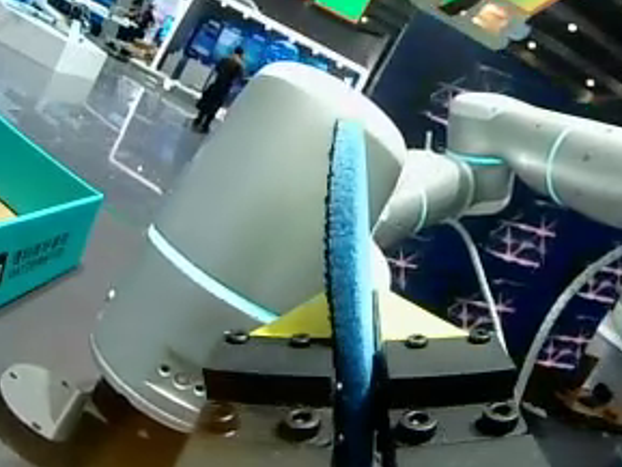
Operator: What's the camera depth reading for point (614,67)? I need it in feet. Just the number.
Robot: 19.8
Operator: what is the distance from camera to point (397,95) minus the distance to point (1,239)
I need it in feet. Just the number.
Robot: 5.2
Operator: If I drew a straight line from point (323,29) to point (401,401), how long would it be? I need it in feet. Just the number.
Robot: 24.2
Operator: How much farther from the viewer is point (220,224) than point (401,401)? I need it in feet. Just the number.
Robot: 0.4
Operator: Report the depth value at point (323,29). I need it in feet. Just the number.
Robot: 22.0
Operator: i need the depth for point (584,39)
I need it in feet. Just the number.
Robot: 20.1
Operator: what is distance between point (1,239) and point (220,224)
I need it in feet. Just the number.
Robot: 1.3
